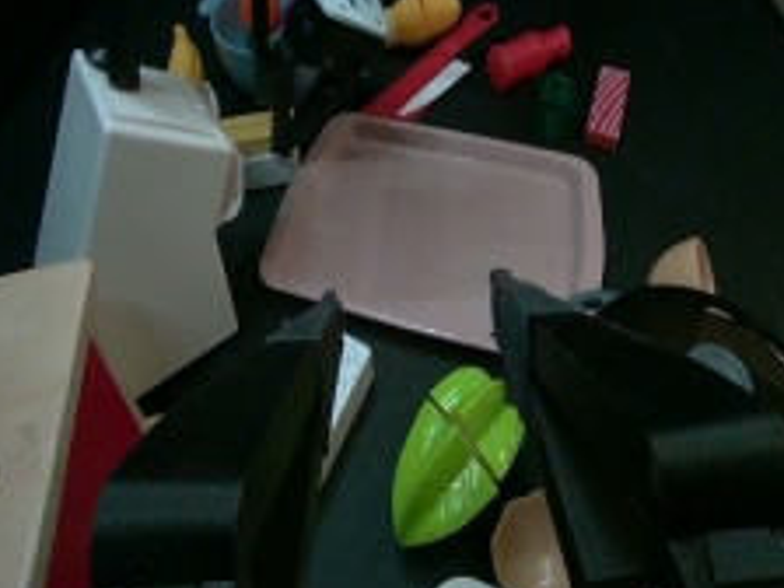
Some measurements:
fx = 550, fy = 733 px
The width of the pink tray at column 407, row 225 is 15.6cm.
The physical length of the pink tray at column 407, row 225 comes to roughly 25.0cm.
